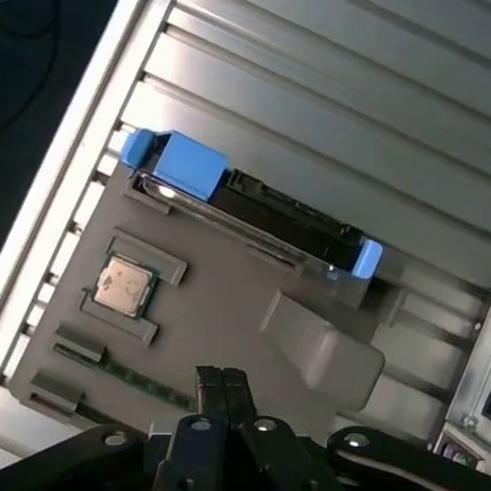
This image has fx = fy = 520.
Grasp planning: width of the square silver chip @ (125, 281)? 4cm
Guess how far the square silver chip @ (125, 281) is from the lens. 35cm
